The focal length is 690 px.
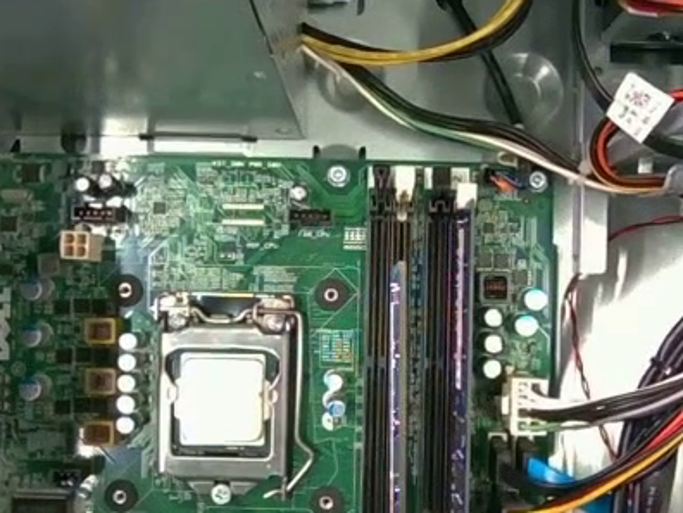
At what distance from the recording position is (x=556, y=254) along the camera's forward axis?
25.5 centimetres

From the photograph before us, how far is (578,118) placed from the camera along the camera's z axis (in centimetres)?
25.7

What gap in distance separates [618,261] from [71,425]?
0.704 feet

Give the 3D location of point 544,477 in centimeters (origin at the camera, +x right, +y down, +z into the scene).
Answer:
(6.6, 7.2, 21.6)

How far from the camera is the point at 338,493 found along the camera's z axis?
243 millimetres

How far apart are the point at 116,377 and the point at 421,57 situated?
0.153 m

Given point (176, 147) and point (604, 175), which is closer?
point (604, 175)

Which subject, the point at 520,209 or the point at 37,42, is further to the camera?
the point at 520,209

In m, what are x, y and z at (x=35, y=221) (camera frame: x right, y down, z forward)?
(-0.112, -0.012, 0.254)

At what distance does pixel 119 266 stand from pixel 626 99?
178mm

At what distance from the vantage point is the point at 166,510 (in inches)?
9.67

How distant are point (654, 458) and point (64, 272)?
20.7cm

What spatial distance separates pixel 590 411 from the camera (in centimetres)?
20.0

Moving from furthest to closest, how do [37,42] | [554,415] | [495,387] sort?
[495,387], [554,415], [37,42]

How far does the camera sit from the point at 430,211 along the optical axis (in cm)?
23.7

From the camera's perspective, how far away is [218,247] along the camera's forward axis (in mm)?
251

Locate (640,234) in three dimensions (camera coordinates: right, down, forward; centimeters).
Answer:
(11.6, -0.9, 26.2)

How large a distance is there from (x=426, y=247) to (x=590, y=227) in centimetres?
6.4

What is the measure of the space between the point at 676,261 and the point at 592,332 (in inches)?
1.72

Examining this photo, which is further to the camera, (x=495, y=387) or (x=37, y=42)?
(x=495, y=387)

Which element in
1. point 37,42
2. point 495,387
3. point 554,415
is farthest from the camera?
point 495,387

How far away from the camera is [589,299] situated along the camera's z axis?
0.853 feet

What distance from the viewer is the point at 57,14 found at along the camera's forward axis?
150 millimetres
